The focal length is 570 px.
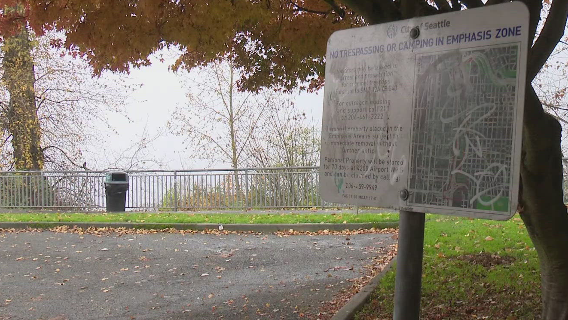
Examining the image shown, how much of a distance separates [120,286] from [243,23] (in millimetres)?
4190

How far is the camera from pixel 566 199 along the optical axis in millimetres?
14698

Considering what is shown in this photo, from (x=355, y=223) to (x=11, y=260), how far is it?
6.96 m

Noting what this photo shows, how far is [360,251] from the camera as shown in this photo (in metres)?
10.2

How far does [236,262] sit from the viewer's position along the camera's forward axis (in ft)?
32.2

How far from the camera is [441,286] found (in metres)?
6.37

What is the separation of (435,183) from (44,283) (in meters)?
8.02

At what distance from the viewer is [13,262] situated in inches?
407

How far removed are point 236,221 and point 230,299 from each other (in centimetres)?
677

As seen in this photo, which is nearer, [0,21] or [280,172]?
[0,21]

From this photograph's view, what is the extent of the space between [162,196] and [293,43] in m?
10.3

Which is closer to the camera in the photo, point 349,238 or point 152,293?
point 152,293

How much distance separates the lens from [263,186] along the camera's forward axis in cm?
1648

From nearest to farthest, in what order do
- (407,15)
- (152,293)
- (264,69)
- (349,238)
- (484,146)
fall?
(484,146)
(407,15)
(152,293)
(264,69)
(349,238)

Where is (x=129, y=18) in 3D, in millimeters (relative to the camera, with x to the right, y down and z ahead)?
(-1736, -1595, 6521)

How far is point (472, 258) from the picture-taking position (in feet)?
25.4

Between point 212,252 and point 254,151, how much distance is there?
11.3 meters

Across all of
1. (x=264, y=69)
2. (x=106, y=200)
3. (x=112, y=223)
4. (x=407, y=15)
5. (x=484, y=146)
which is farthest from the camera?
(x=106, y=200)

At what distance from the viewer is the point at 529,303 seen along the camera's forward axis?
5325 mm

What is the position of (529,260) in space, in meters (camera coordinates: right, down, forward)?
(3.31, 1.35, 7.46)

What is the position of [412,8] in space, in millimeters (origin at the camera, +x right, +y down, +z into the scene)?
(748, -876, 3268)

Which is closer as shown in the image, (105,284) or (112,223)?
(105,284)

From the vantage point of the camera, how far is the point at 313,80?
1047 centimetres
